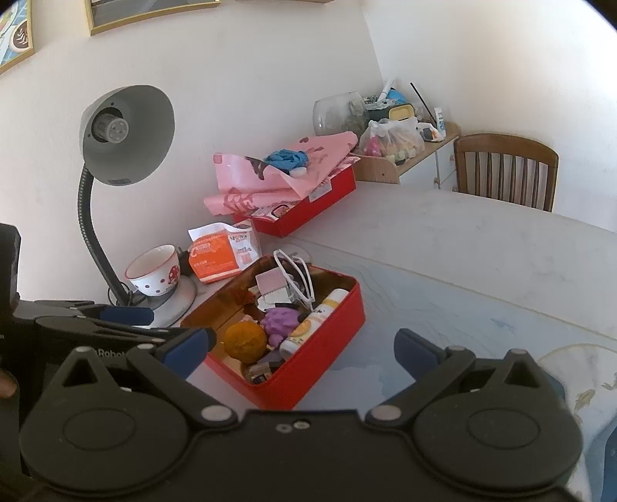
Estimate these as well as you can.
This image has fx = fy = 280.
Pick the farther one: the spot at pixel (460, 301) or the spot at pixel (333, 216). spot at pixel (333, 216)
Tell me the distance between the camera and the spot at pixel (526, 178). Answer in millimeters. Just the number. 833
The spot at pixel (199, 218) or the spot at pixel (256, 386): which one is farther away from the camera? spot at pixel (199, 218)
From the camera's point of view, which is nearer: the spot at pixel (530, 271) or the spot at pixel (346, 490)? spot at pixel (346, 490)
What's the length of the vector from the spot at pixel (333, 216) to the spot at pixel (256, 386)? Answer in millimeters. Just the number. 474
